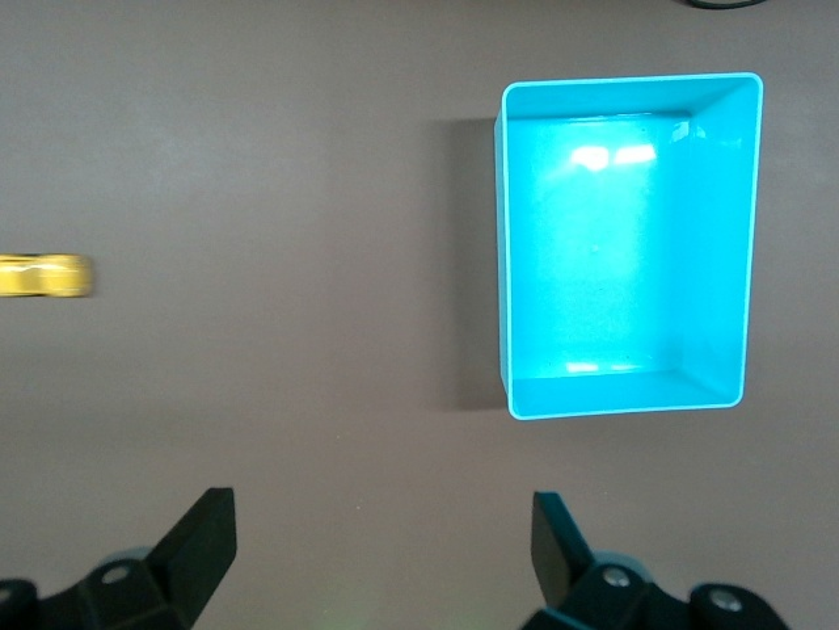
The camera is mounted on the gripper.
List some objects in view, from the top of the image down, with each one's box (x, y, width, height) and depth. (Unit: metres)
blue plastic bin: [496, 74, 267, 346], 0.584 m
yellow toy car: [0, 253, 92, 44], 0.549 m

